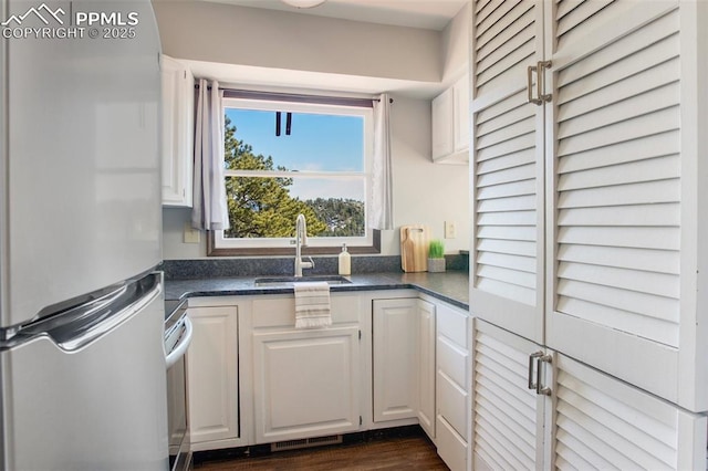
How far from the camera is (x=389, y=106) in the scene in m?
2.60

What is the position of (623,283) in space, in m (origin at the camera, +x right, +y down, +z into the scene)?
(0.60, 0.11, 0.83)

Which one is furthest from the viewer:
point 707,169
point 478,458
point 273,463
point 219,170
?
point 219,170

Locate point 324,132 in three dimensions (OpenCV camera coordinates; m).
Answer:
(-0.21, -0.74, 2.68)

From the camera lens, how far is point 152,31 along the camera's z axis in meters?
0.85

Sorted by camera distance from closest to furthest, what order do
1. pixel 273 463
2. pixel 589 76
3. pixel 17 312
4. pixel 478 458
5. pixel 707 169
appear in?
pixel 17 312 < pixel 707 169 < pixel 589 76 < pixel 478 458 < pixel 273 463

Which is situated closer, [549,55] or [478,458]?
[549,55]

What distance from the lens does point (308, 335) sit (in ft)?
6.59

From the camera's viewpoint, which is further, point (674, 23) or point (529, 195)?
point (529, 195)

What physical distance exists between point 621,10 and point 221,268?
2.27m

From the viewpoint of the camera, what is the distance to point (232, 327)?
6.33 feet

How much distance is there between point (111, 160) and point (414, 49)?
218 cm

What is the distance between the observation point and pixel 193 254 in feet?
7.90

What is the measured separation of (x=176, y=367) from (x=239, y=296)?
2.09 feet

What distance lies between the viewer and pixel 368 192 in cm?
276

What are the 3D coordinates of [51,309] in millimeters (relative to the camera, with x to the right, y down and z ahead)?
(-391, 95, 483)

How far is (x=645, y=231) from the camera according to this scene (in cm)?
79

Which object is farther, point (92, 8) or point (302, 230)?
point (302, 230)

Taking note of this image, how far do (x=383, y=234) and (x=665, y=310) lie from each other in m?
1.99

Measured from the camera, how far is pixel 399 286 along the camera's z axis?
212cm

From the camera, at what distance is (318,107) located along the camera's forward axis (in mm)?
2596

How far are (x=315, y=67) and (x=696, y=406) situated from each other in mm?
2194

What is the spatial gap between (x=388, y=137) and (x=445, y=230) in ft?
2.62
